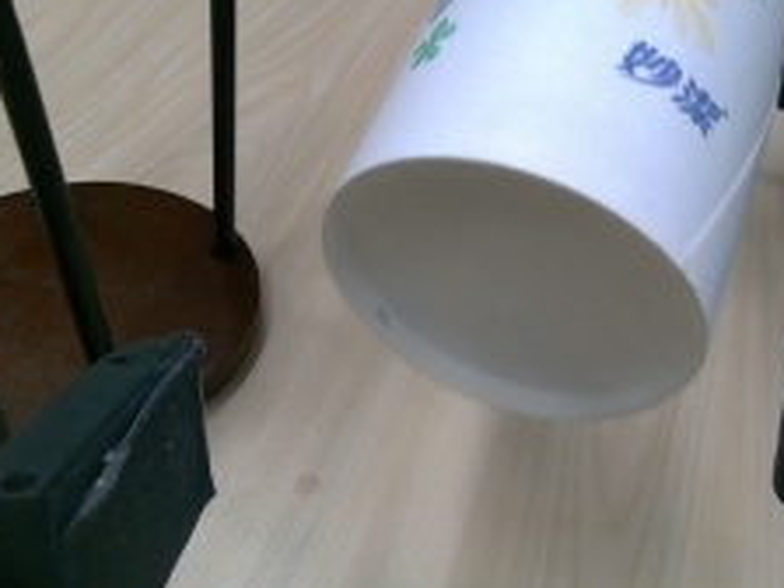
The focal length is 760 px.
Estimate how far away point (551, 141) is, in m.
0.086
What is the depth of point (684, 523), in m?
0.205
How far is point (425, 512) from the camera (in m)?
0.197
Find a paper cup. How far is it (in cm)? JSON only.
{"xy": [530, 229], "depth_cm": 9.0}
